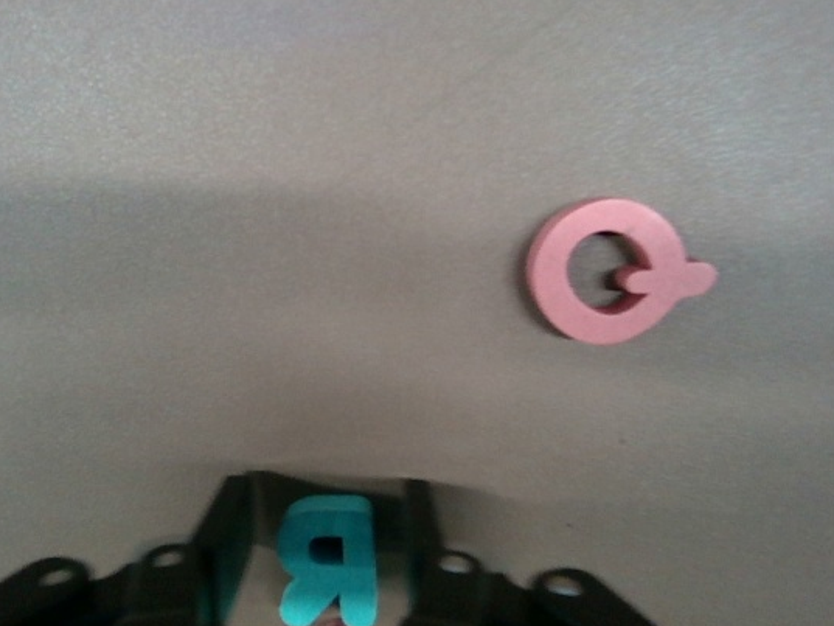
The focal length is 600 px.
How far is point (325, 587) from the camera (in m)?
0.149
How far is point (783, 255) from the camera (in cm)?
13.4
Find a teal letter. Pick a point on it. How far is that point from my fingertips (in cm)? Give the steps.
Where the fingertips would meet: pixel (324, 531), depth ≈ 16.4 cm
Teal letter: pixel (323, 538), depth ≈ 15.0 cm
Forward = object depth − fingertip depth = 15.0 − 16.4 = -1.4 cm
Right of the fingertips ≈ 0.1 cm
Down from the fingertips ≈ -0.3 cm
Distance = √(forward² + right² + down²) = √((-1.4)² + 0.1² + (-0.3)²) = 1.4 cm
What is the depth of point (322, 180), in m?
0.141
